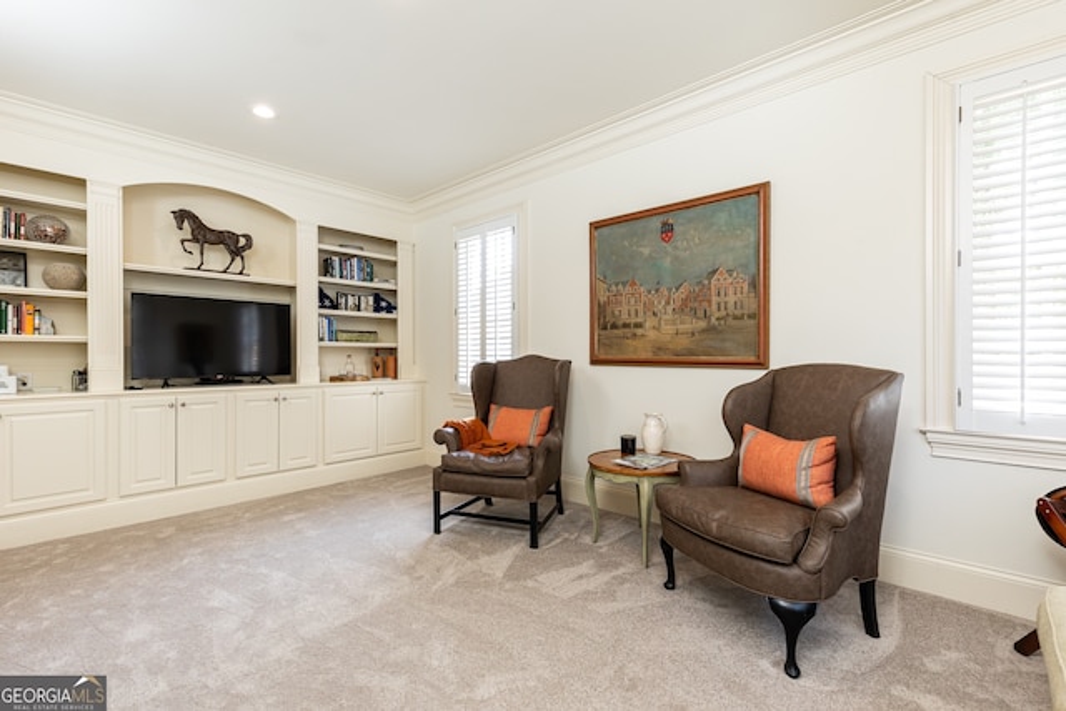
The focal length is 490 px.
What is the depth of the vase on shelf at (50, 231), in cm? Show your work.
Endpoints: (24, 226), (70, 231)
Actual span ≈ 31.0 cm
Span in pixels = √((70 − 24)² + (231 − 226)²) = 46 px
Depth = focal length × actual span / span in pixels = 490 × 31.0 / 46 = 330.2 cm
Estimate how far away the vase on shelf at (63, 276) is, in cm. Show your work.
Endpoints: (41, 275), (85, 277)
Actual span ≈ 30.3 cm
Span in pixels = √((85 − 41)² + (277 − 275)²) = 44 px
Depth = focal length × actual span / span in pixels = 490 × 30.3 / 44 = 337.4 cm
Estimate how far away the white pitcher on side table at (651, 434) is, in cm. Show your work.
Endpoints: (655, 413), (651, 454)
Actual span ≈ 25.6 cm
Span in pixels = √((655 − 651)² + (454 − 413)²) = 41 px
Depth = focal length × actual span / span in pixels = 490 × 25.6 / 41 = 306.0 cm
